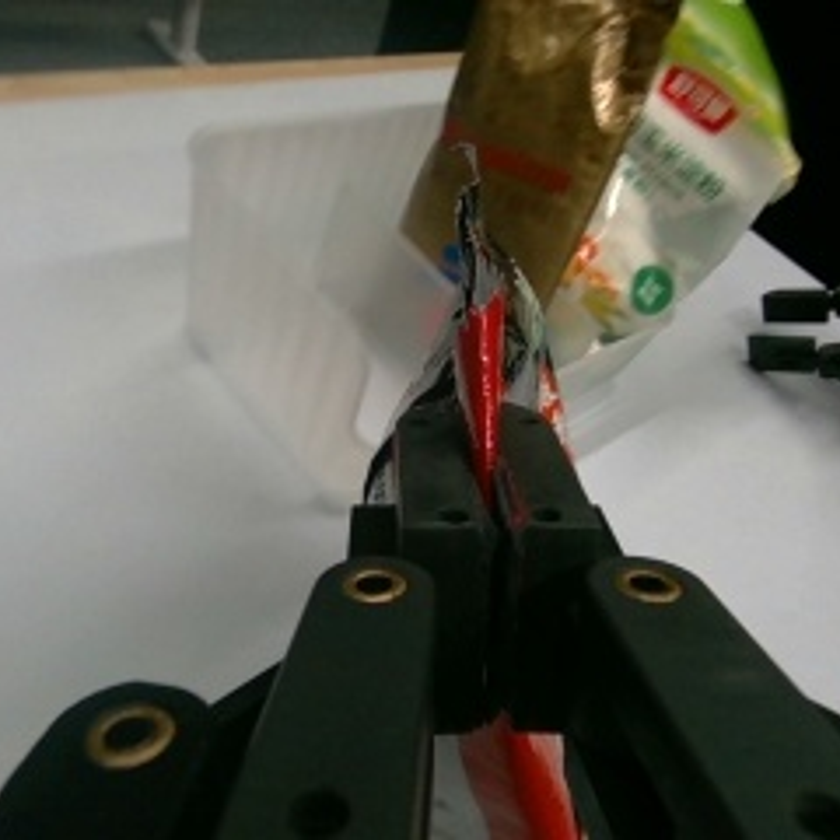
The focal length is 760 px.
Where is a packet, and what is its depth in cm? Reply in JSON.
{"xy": [708, 162], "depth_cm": 35.3}
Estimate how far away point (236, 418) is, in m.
0.33
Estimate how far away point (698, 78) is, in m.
0.35
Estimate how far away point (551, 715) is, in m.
0.08
